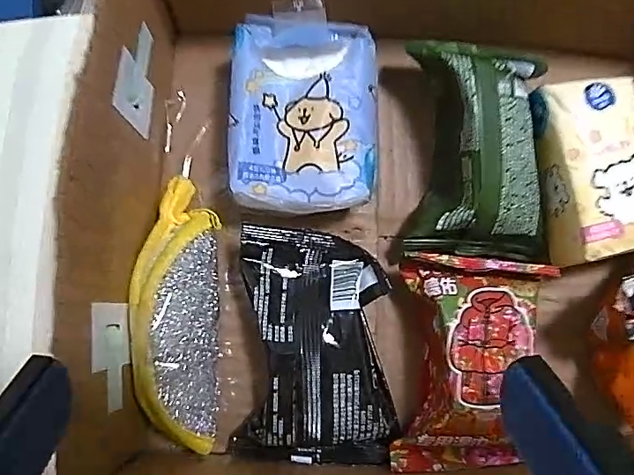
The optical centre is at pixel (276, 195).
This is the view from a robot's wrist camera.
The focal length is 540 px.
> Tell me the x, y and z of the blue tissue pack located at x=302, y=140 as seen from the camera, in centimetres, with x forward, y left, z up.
(25.7, -0.9, 2.9)
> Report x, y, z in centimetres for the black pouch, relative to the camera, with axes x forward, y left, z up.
(23.6, -2.0, -9.7)
